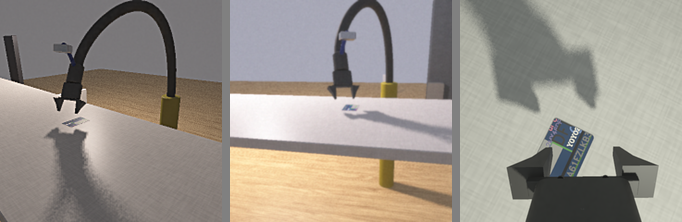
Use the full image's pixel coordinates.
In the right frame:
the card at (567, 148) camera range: 24 cm
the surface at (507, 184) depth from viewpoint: 23 cm
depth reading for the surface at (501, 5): 26 cm
